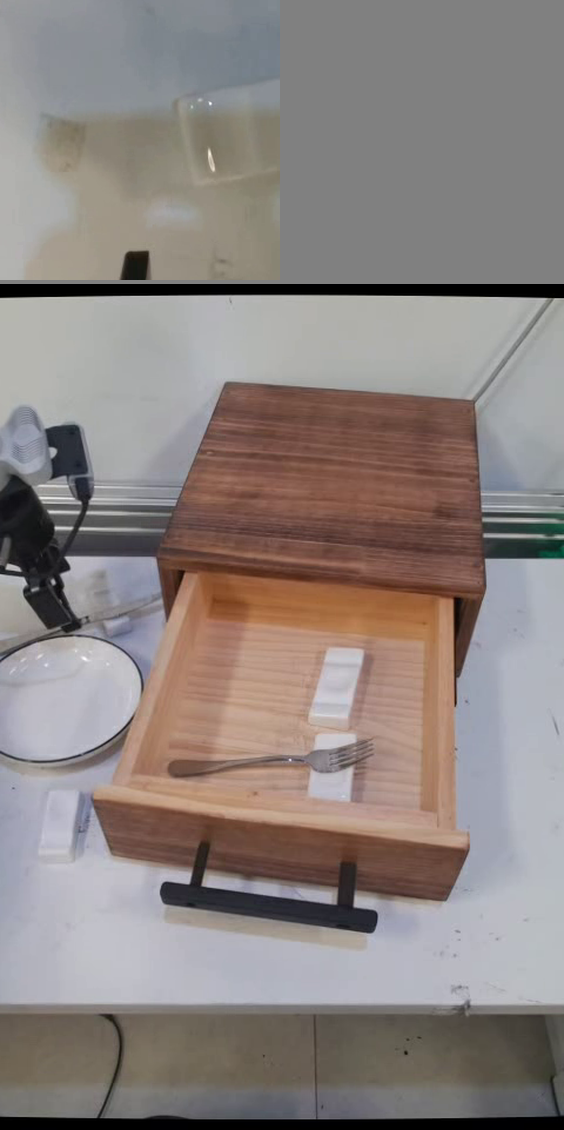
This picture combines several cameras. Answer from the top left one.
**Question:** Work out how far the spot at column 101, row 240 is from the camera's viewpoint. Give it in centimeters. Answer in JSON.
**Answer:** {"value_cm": 24.5}

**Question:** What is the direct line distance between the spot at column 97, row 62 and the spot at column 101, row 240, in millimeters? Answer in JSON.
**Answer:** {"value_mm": 66}

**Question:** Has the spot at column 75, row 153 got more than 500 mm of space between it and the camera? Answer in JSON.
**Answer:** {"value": false}

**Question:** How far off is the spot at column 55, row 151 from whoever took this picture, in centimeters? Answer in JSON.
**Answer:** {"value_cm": 24.9}

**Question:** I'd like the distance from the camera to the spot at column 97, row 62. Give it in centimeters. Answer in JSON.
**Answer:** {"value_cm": 24.4}

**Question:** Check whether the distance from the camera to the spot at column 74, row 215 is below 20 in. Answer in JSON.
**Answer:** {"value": true}

